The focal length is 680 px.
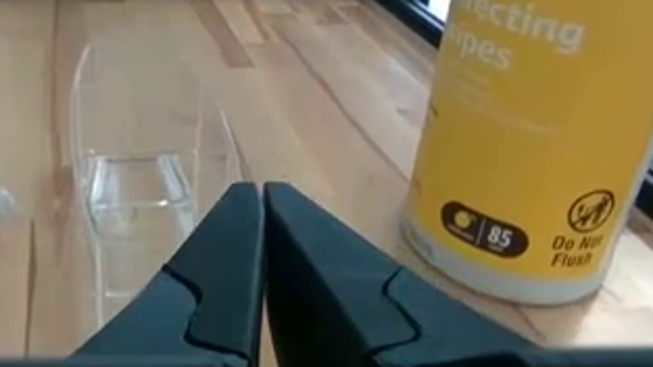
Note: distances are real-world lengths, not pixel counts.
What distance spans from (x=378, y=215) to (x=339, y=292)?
13.01 inches

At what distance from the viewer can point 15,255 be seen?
0.322m

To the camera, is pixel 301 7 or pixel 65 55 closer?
pixel 65 55

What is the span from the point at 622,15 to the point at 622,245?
0.175 metres

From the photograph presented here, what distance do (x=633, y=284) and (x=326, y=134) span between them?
199 mm

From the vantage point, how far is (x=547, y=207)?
0.327 meters

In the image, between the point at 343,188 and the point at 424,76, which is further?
the point at 424,76

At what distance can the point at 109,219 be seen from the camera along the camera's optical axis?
0.357m

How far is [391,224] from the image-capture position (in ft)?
1.308

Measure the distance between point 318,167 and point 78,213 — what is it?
0.153 meters

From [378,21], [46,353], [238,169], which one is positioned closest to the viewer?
[46,353]

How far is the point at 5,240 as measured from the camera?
0.329 meters

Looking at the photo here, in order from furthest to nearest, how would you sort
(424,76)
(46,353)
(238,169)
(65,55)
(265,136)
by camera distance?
(424,76) → (65,55) → (265,136) → (238,169) → (46,353)

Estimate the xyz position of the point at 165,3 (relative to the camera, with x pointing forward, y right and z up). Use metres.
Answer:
(0.665, -0.164, 0.184)

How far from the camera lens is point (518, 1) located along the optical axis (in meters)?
0.287

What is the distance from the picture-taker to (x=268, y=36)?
619 millimetres

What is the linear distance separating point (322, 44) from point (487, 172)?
325 mm

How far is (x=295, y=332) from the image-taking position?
0.090 m

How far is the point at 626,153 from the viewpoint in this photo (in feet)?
1.042

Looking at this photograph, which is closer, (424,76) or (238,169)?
(238,169)

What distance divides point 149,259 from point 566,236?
196 mm

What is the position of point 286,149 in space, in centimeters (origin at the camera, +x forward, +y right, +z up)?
(45.2, -2.7, 2.3)

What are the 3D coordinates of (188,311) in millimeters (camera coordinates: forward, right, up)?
(66, -13, -12)
